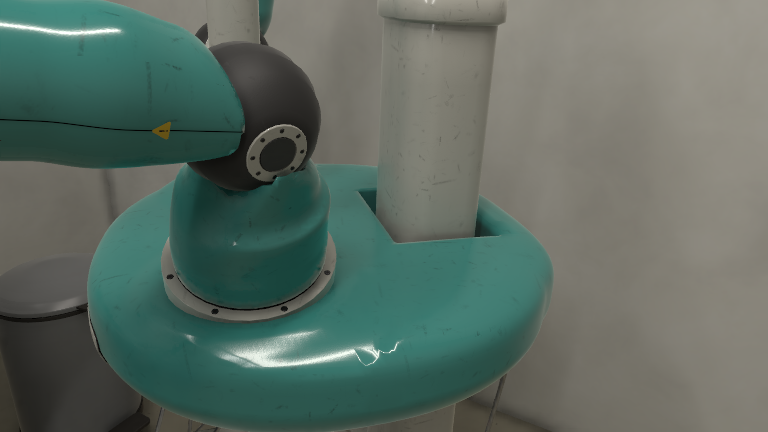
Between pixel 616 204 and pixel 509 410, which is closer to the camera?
pixel 616 204

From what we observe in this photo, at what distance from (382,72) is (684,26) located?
0.585 metres

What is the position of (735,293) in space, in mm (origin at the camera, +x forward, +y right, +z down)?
(1003, 645, 142)

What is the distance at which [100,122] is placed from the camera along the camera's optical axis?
0.295 m

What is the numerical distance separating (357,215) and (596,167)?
0.587m

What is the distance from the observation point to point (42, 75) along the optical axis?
27.5cm

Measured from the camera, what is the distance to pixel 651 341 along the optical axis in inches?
43.52

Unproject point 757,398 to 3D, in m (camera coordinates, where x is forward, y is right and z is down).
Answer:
(1.040, 0.711, 0.348)

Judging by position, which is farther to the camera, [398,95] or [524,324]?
[398,95]

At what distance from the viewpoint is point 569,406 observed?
1243mm

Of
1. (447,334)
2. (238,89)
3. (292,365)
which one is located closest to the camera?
(238,89)

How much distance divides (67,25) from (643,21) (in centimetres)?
92.7

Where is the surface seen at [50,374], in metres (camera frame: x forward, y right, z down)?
(1.074, -0.655, 0.311)

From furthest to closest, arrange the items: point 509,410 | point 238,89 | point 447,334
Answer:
point 509,410
point 447,334
point 238,89

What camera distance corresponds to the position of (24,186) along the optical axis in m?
1.594

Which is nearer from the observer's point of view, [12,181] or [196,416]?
[196,416]

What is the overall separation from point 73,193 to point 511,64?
141.8 centimetres

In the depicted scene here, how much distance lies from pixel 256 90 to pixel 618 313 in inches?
38.96

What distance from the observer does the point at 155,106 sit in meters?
0.309

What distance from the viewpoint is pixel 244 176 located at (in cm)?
37.9

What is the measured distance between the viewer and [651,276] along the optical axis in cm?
106.6

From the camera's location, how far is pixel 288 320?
1.491ft
